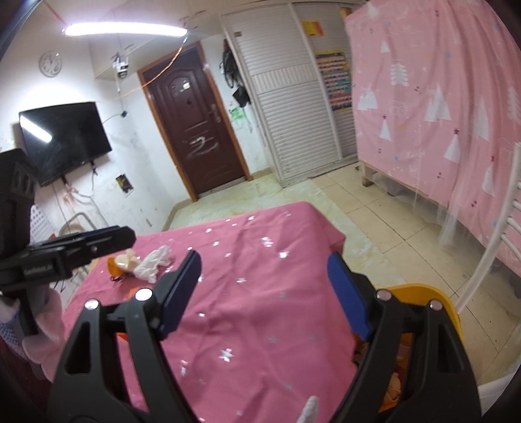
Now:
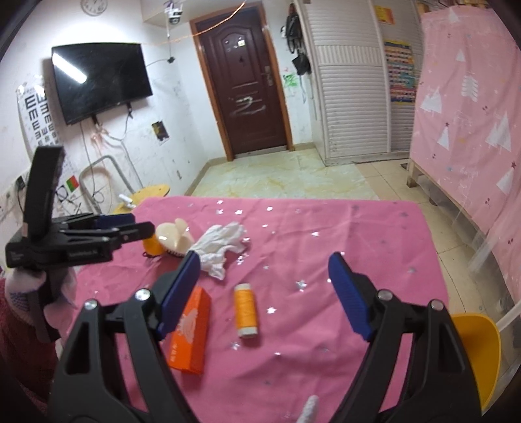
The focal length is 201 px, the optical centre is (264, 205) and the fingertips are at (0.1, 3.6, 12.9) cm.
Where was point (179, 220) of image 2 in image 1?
[128, 250]
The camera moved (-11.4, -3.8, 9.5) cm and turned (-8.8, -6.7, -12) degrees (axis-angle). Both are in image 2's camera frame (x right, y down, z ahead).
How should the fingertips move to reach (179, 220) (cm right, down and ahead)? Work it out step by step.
Same point in image 1: (128, 250)
Lens distortion: too large to triangulate
Estimated depth ≈ 25.8 cm
Right of the camera ≈ -11.7 cm
Down from the camera ≈ 2.1 cm
Offset = (right, down, depth) - fingertips = (-11.7, 2.1, 25.8) - (0.1, 3.6, 12.9) = (-11.8, -1.5, 12.9) cm
Is that point where the fingertips would close? no
